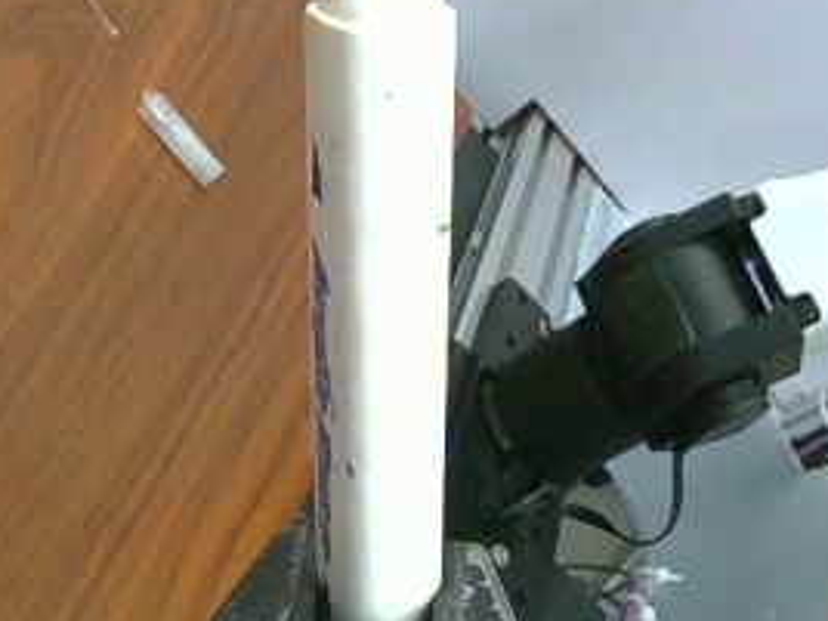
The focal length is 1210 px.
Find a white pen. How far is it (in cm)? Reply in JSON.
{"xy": [378, 23], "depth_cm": 9.0}
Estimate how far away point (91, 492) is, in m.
0.369
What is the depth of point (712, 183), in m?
0.784
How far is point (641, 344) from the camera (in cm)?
47.7
